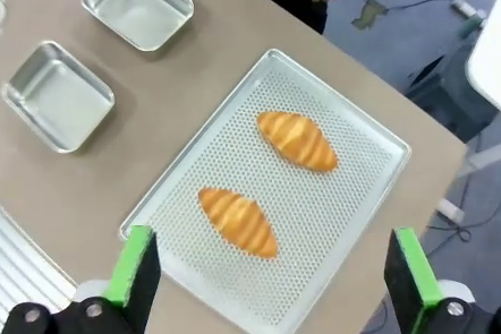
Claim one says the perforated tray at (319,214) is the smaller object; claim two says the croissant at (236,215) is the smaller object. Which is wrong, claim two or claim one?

claim one

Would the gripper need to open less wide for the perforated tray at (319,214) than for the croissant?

no

